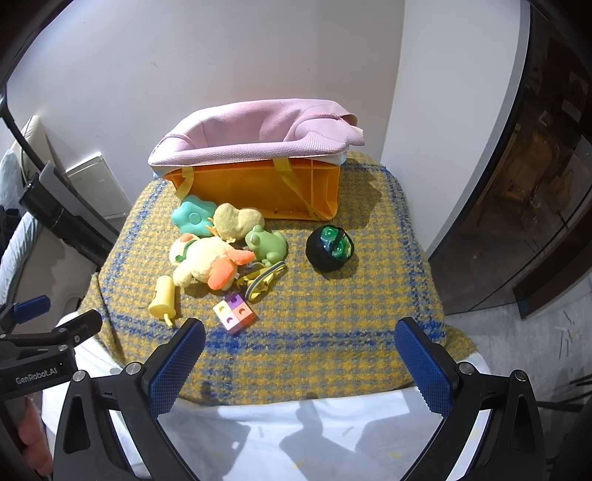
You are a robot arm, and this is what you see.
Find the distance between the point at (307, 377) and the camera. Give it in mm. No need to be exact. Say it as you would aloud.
two hundred forty-three millimetres
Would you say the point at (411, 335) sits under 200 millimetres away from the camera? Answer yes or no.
yes
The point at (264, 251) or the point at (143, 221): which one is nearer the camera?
the point at (264, 251)
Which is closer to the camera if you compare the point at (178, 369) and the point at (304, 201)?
the point at (178, 369)
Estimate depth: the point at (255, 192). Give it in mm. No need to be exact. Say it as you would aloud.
three hundred forty-nine millimetres
